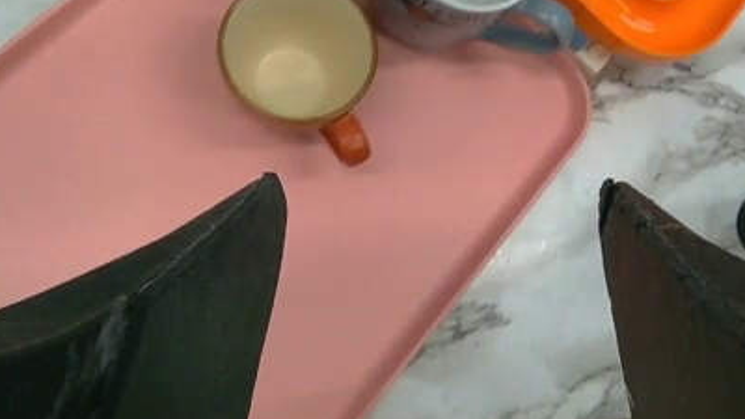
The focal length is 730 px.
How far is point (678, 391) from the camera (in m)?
0.094
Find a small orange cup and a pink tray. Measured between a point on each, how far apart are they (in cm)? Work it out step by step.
Small orange cup: at (295, 38), depth ≈ 30.9 cm
Pink tray: at (101, 131), depth ≈ 31.9 cm
Difference across the image ≈ 9.7 cm
Depth difference = 31.9 − 30.9 = 1.0 cm
Straight-line distance = √(difference across the image² + depth difference²) = √(9.7² + 1.0²) = 9.8 cm
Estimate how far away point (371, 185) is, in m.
0.351
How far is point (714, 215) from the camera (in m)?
0.411
